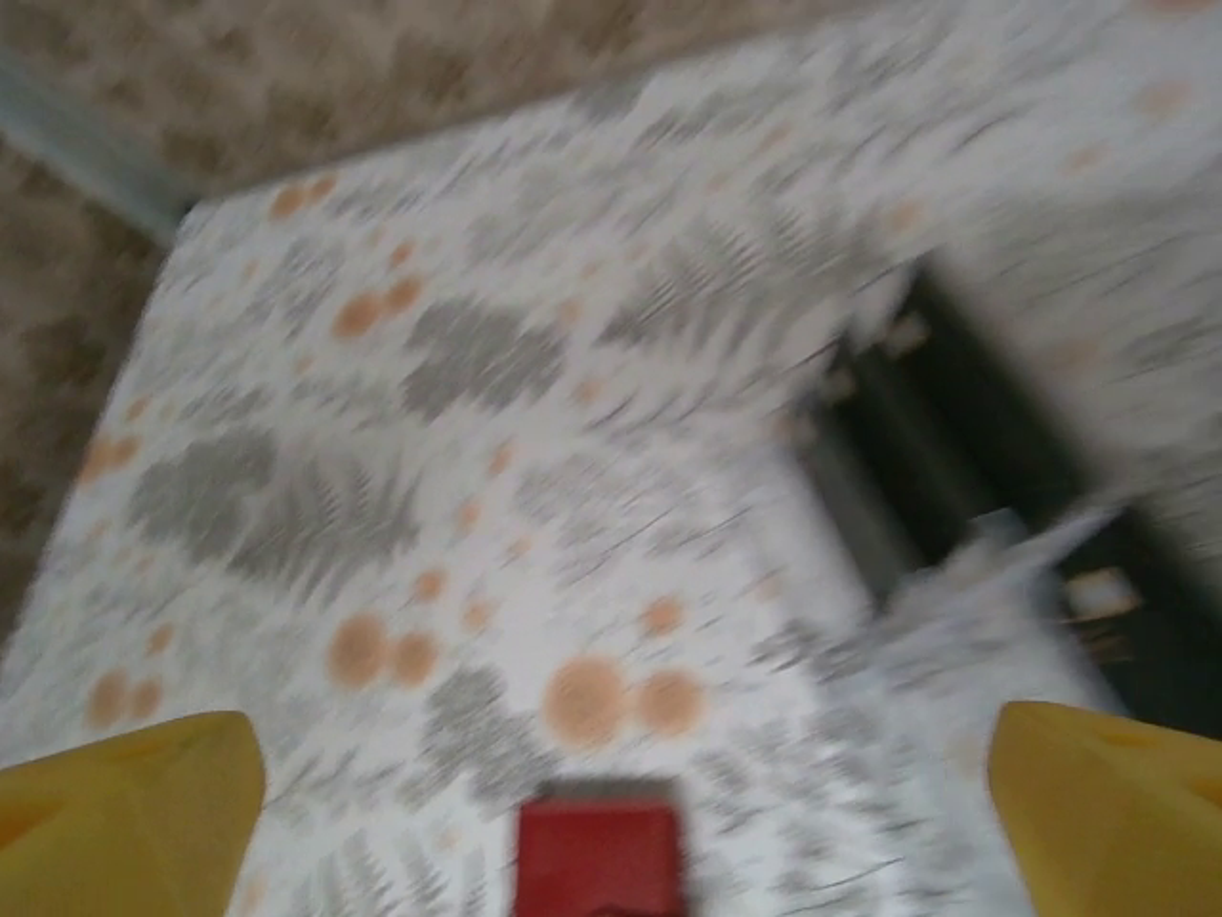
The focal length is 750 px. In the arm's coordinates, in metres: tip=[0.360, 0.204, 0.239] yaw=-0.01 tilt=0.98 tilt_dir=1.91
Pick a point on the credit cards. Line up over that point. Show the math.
Credit cards: pixel (946, 430)
Going straight down, the gripper lands at: (896, 790)
Error right in the picture ≈ 0.044 m
Error up in the picture ≈ 0.095 m
Picture right, in the arm's axes = (cos(yaw), sin(yaw)) = (cos(-0.01), sin(-0.01)) = (1.000, -0.010)
Picture up, in the arm's axes = (-sin(yaw), cos(yaw)) = (0.010, 1.000)
Move = error right * picture right + error up * picture up = 0.044 * (1.000, -0.010) + 0.095 * (0.010, 1.000) = (0.045, 0.095) m
New position = tip + move = (0.360, 0.204) + (0.045, 0.095) = (0.405, 0.299) m
Length of the move = sqrt(0.045^2 + 0.095^2) = 0.105 m
Lined up already (within 0.02 m)? 0.105 >= 0.02, so no
